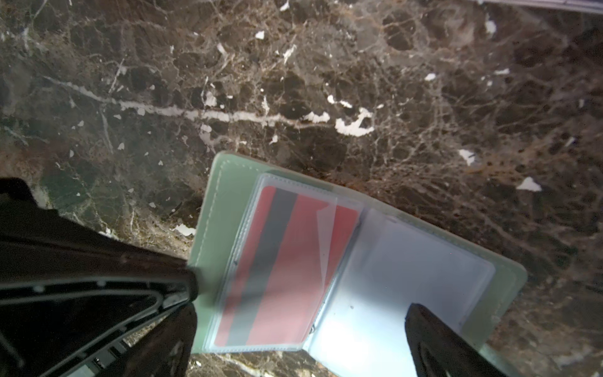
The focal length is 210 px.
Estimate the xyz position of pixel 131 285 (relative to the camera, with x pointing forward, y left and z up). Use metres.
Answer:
(0.085, 0.067, -0.034)

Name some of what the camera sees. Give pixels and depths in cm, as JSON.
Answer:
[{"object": "holder", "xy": [225, 202], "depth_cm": 8.7}, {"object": "red striped card", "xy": [287, 260], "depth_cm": 10.4}]

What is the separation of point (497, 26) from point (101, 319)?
21.5 centimetres

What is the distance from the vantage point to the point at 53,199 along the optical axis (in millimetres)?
217

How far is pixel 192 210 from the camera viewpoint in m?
0.16

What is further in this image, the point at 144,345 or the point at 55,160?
the point at 55,160

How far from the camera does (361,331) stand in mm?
121

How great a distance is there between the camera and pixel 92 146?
19.0 cm

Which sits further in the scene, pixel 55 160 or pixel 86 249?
pixel 55 160

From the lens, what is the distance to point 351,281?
0.12 m

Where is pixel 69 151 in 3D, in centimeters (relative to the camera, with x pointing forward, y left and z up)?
(20.1, 21.9, 3.9)

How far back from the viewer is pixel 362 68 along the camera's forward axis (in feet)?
0.38

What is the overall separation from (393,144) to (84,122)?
0.26 metres

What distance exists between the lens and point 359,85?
0.12 metres

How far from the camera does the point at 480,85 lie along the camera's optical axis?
0.10m

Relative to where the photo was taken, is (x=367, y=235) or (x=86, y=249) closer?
(x=86, y=249)

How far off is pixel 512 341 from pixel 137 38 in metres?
0.30

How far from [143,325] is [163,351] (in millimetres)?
32
